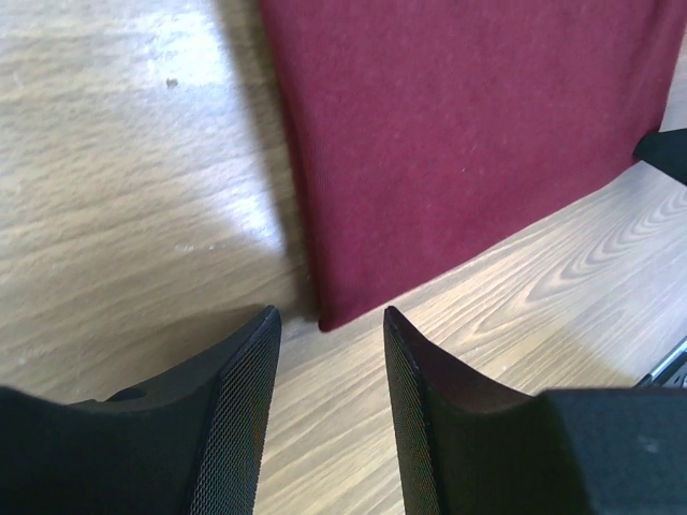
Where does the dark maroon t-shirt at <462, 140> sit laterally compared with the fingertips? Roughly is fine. 2 inches right
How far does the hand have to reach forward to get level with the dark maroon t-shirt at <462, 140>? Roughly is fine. 3 inches
